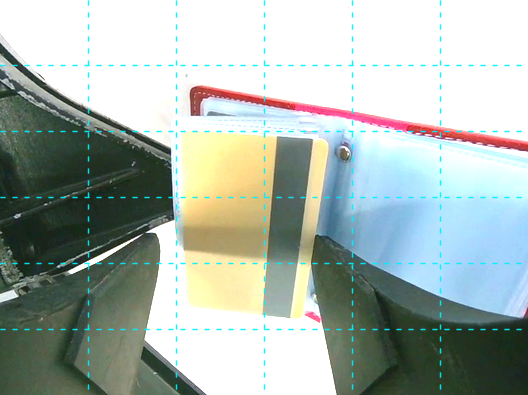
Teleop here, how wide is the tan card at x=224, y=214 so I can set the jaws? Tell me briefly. From the image, the width of the tan card at x=224, y=214 is estimated at 0.053 m.
